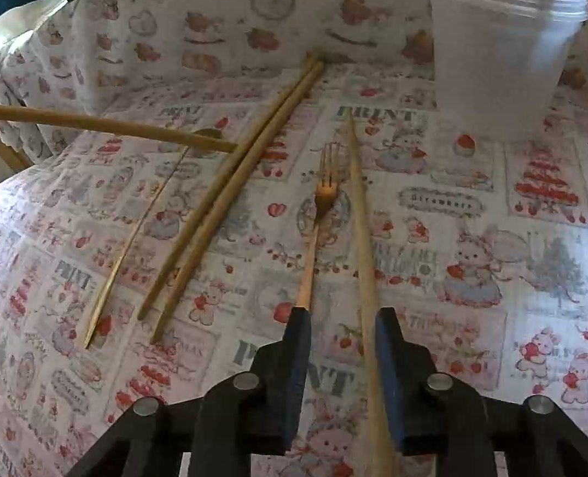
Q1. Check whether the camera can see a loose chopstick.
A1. Yep

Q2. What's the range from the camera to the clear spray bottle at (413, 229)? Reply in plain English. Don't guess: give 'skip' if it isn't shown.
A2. skip

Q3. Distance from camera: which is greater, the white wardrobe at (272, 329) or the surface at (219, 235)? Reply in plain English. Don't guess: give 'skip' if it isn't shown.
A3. skip

